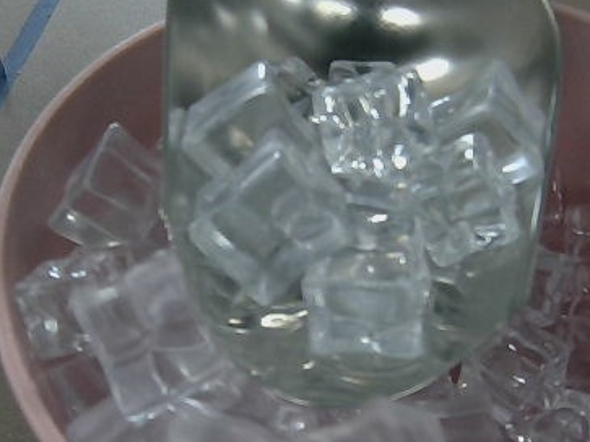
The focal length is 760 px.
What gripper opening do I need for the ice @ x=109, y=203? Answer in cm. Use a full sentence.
For the ice @ x=109, y=203, the width is 2.4cm.
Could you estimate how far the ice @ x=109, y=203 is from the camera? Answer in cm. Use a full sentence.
From the look of it, the ice @ x=109, y=203 is 19.5cm from the camera.
